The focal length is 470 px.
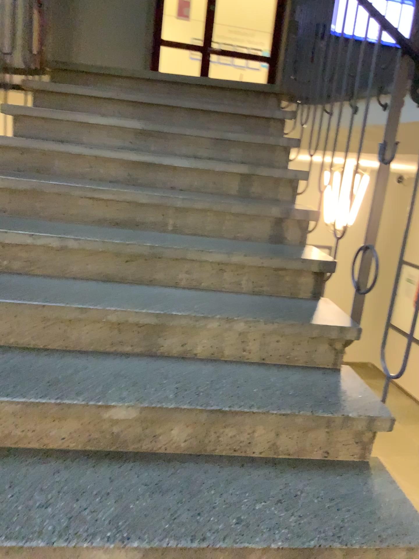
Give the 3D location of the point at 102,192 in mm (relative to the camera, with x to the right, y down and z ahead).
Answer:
(-455, -348, 1995)

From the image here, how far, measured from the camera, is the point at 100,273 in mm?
1785

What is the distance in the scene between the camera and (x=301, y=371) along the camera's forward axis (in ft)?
5.18

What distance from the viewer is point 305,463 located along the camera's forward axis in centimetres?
137

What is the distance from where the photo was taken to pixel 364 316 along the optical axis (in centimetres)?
156

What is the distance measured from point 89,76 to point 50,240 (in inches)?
74.5

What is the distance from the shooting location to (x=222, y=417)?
1.31m

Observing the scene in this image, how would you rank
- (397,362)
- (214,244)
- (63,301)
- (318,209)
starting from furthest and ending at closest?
(318,209), (214,244), (63,301), (397,362)

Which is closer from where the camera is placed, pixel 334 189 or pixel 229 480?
pixel 229 480

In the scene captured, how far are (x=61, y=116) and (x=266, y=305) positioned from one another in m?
1.70

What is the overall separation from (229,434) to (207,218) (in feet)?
3.34

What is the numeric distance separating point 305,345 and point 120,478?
736mm

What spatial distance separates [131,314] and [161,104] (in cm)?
174

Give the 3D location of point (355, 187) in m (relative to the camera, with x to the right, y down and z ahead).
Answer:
(0.56, -0.33, 1.77)

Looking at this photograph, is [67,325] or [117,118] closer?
[67,325]

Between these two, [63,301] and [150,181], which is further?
[150,181]

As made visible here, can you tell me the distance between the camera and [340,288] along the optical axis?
1.79m

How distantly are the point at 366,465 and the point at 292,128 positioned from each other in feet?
7.24

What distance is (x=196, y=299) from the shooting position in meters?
1.69

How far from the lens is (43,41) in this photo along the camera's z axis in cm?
291

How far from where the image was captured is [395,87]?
150 cm

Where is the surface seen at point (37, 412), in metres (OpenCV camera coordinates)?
(-0.47, 0.38, 1.27)

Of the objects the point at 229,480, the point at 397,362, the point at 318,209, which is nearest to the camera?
the point at 229,480
